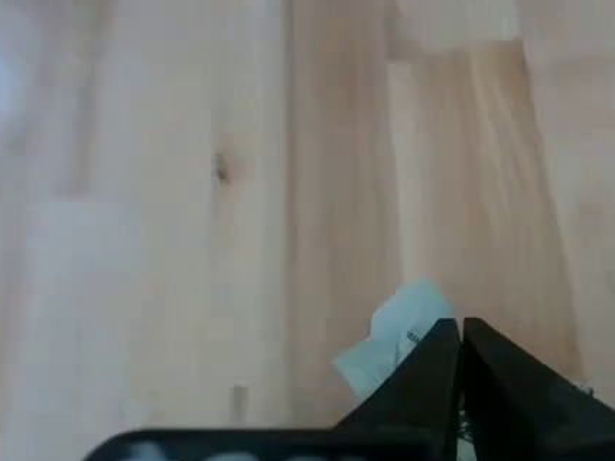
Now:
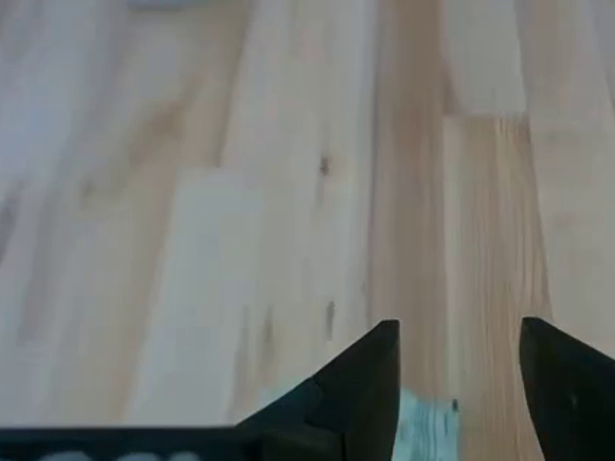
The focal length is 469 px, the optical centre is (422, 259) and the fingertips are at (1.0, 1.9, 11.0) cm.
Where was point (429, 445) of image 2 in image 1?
out of view
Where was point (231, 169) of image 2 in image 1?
[97, 195]
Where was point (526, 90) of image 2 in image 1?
[516, 4]
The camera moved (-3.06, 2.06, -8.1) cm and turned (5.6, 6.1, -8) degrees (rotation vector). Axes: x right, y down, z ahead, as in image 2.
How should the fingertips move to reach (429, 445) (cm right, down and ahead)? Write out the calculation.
Same point in image 1: out of view, so can't triangulate
Depth ~ 17.3 cm
Right of the camera = (x - centre x) * depth / focal length = (429 - 422) * 17.3 / 469 = 0.3 cm
Down from the camera = (y - centre y) * depth / focal length = (445 - 259) * 17.3 / 469 = 6.9 cm
Offset = (right, down, depth) - fingertips = (0.3, 6.9, 17.3) - (1.0, 1.9, 11.0) = (-0.7, 5.0, 6.3) cm
Between the fingers? no
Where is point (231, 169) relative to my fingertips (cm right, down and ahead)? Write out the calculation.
Same point in image 1: (97, 195)
Lens distortion: small
Without the rotation = (97, 195) rotated by (-5.6, -6.1, 8) degrees = (33, 187)
Disparity in x = 33 - 231 = -198 px
Pixels from centre = 33 - 422 = -389 px
Depth = (focal length * move right - pixels from centre * move ahead) / disparity = (469 * (-3.06) - (-389) * (-8.1)) / (-198) = (-1435.14 - 3150.9) / (-198) = -4586.04 / (-198) = 23.2 cm
Right of the camera = (x - centre x) * depth / focal length = (231 - 422) * 23.2 / 469 = -9.4 cm
Down from the camera = (y - centre y) * depth / focal length = (169 - 259) * 23.2 / 469 = -4.5 cm
Offset = (right, down, depth) - fingertips = (-9.4, -4.5, 23.2) - (1.0, 1.9, 11.0) = (-10.4, -6.4, 12.2) cm
Between the fingers? no
